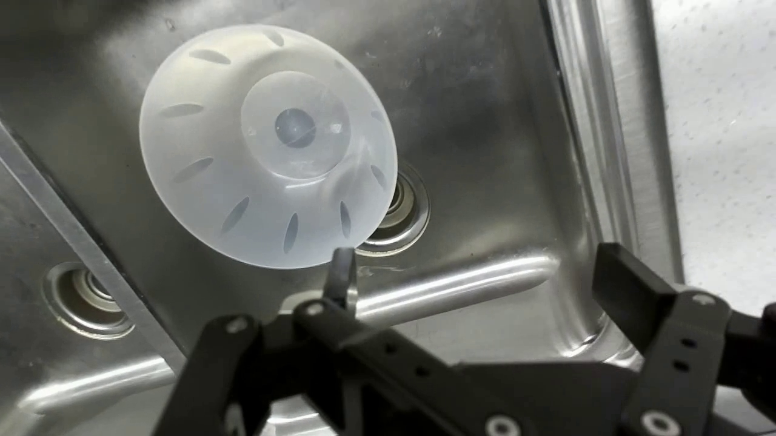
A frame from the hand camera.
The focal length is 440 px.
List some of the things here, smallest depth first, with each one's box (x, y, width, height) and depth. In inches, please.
stainless steel sink: [0, 0, 681, 429]; 15.8 in
translucent white plastic bowl: [139, 25, 258, 244]; 16.8 in
stainless steel sink: [0, 129, 174, 307]; 24.0 in

